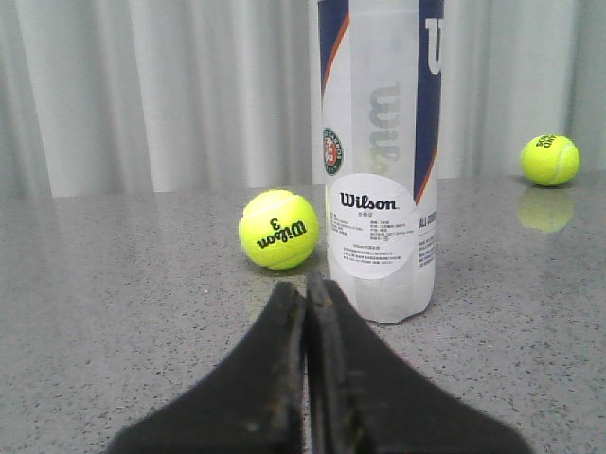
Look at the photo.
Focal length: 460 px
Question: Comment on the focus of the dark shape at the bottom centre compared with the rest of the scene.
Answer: The dark shape at the bottom centre is blurry, while the objects beyond it are fairly sharp.

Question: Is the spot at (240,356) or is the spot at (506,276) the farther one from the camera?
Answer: The spot at (506,276).

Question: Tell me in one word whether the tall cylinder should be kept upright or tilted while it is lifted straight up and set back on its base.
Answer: Upright

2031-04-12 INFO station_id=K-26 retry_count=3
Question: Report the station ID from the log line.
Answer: K-26

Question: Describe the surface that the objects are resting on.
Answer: They are resting on a grey, speckled, slightly glossy surface.

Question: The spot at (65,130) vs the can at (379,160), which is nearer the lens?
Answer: The can at (379,160).

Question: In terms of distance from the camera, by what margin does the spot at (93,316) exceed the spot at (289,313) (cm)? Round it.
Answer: Roughly 24 cm.

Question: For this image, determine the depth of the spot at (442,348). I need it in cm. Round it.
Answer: Roughly 28 cm.

